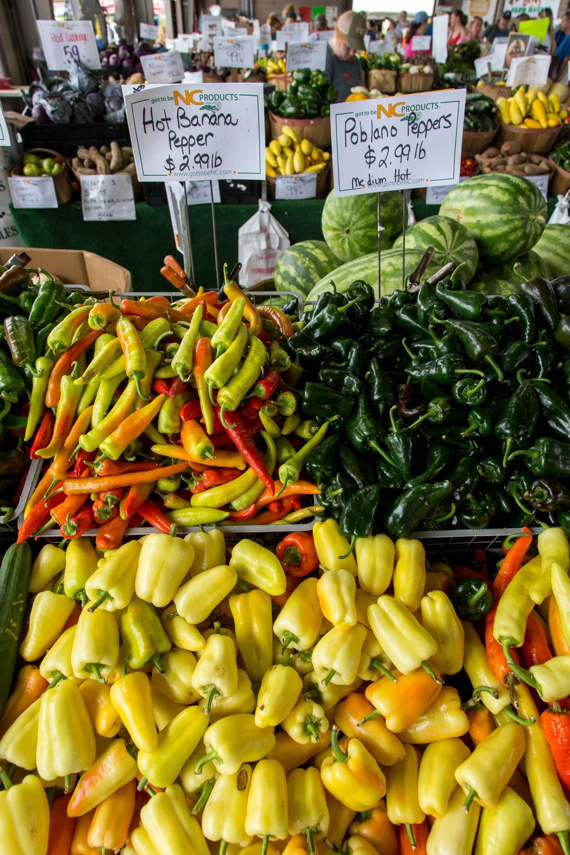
**Question:** Looking at the picture, what's the actual width of the red chili pepper located at 248,449? Roughly is fine. Don't use digits.
**Answer:** one inch

**Question:** What's the span of the small white price card located at 198,131 along its longest direction? Roughly is fine. Don't use digits.
**Answer:** ten inches

**Question:** Which is at a greater distance from the camera, the small white price card located at 198,131 or the watermelon located at 371,272?
**Answer:** the watermelon

**Question:** From the camera's point of view, is the white plastic bag located at 260,245 or the yellow banana pepper located at 404,792 farther away?
**Answer:** the white plastic bag

